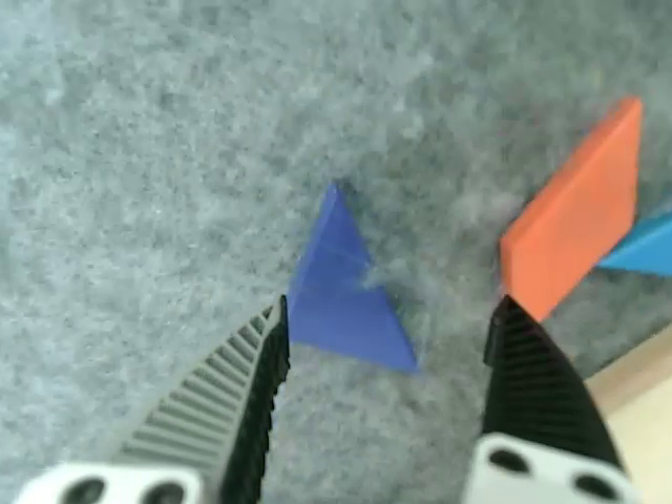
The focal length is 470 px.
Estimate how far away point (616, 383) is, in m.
0.16
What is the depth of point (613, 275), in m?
0.15
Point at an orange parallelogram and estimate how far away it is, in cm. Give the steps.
Location: (576, 209)
Edge pixels: (551, 178), (622, 239)
Apparent size = sqrt((622 - 551)**2 + (239 - 178)**2) = 94 px
Physical size ~ 2.7 cm
Distance from the camera = focal length * physical size / apparent size = 470 * 2.7 / 94 = 13.5 cm
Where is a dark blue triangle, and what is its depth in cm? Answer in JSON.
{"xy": [341, 295], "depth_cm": 14.5}
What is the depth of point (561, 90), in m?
0.12
